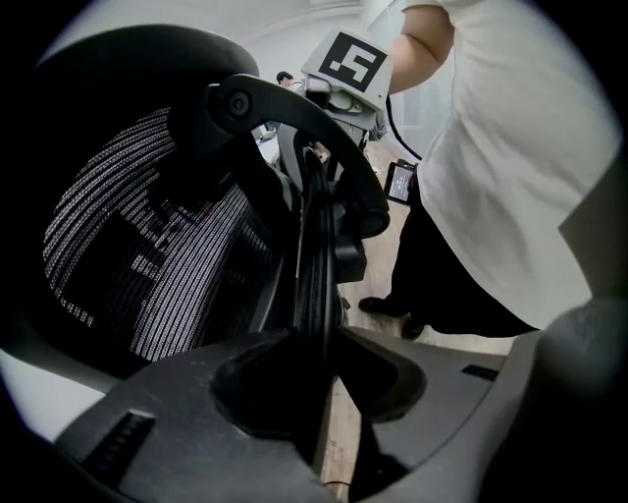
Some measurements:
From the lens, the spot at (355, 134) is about 15.1 centimetres away.
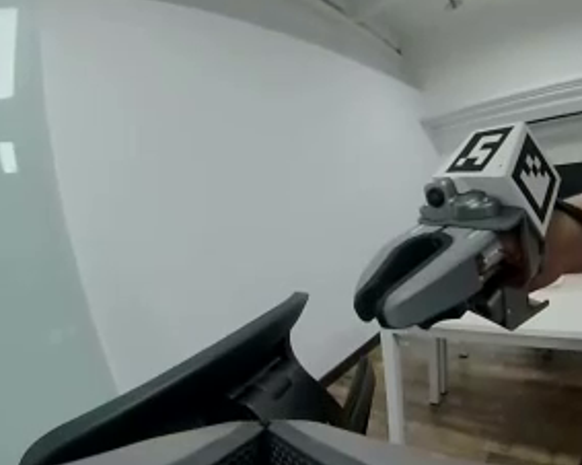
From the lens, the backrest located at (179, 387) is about 17.3 centimetres away.
